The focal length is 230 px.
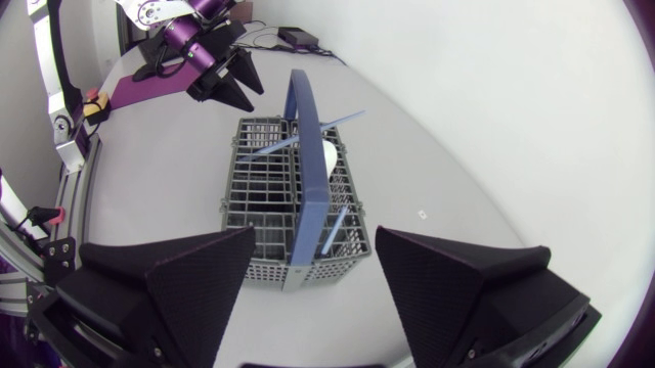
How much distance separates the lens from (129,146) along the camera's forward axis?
0.39 metres

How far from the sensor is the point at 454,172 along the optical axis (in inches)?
21.86

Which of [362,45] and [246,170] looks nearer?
[246,170]

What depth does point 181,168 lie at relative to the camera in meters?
0.39

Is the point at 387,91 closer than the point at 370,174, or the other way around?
the point at 370,174

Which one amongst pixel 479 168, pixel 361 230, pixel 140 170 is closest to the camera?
pixel 361 230

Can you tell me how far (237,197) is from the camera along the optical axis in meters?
0.24

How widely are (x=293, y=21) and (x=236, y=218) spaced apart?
1383 mm

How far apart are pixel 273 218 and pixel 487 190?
1.961ft

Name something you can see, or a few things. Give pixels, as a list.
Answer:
- pale-bowled spoon [328,154]

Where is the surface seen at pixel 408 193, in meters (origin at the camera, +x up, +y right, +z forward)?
(-0.045, 0.190, 0.462)

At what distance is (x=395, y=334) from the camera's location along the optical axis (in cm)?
26.1

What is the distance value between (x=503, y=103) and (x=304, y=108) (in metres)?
0.55

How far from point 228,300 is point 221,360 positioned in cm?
23.8

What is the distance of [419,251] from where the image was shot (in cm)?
7.2

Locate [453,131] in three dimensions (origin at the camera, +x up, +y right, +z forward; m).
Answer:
(0.120, 0.397, 0.592)

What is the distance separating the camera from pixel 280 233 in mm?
225

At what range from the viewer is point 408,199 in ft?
1.48
